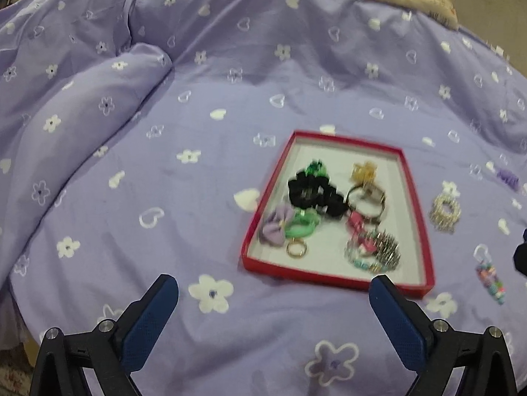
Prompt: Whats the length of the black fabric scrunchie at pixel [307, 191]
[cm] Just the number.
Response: 7.9

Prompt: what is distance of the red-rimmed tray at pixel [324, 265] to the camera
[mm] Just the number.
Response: 248

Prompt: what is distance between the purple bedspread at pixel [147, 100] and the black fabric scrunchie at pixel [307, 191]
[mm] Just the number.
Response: 530

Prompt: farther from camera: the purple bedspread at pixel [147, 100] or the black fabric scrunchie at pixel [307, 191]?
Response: purple bedspread

